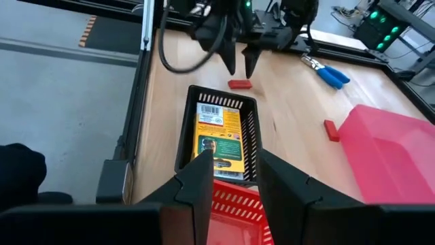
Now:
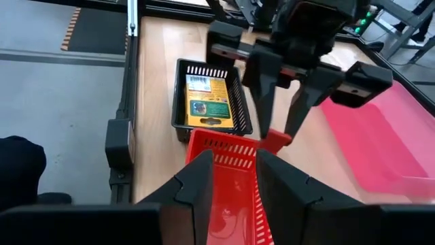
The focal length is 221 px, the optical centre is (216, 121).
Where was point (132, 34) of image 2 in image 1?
[144, 48]
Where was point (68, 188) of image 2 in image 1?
[70, 190]
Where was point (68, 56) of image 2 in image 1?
[85, 52]
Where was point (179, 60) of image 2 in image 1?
[191, 86]
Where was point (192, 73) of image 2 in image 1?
[204, 101]
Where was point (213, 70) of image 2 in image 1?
[227, 99]
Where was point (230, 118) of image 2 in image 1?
[241, 160]
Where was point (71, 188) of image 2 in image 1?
[74, 190]
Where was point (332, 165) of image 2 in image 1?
hidden
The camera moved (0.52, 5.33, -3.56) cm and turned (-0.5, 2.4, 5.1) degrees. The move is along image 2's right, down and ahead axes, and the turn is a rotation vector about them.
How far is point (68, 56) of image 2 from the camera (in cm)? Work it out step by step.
In image 1: (85, 52)
Lens distortion: small
Corrected for the turn = (85, 52) rotated by (0.5, -2.4, -5.1) degrees = (66, 61)
Disparity in y = 61 − 56 = 5 px, too small to triangulate
Estimated depth ≈ 160.7 cm
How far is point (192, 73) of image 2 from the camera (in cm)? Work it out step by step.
In image 1: (204, 101)
Lens distortion: small
Corrected for the turn = (204, 101) rotated by (0.5, -2.4, -5.1) degrees = (193, 101)
Disparity in y = 101 − 73 = 28 px
Pixels from centre = 101 − 121 = -20 px
Depth = (focal length × move down − pixels from centre × move ahead) ÷ disparity = (221 × 5.33 − (-20) × (-3.56)) ÷ 28 = (1177.93 − 71.2) ÷ 28 = 1106.73 ÷ 28 = 39.5 cm
